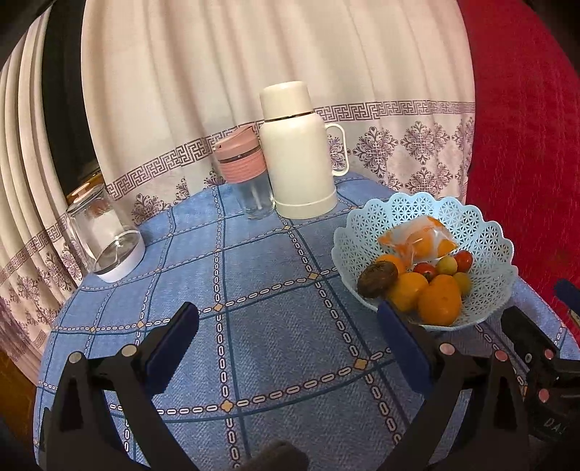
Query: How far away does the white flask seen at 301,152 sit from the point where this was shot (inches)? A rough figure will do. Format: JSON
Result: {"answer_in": 14}
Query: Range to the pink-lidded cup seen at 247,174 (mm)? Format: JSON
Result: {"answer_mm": 375}
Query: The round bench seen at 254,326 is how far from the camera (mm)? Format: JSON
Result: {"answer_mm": 226}
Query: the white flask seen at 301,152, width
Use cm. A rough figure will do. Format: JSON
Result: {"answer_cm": 12}
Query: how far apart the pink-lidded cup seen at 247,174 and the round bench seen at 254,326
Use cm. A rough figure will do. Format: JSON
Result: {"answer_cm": 26}
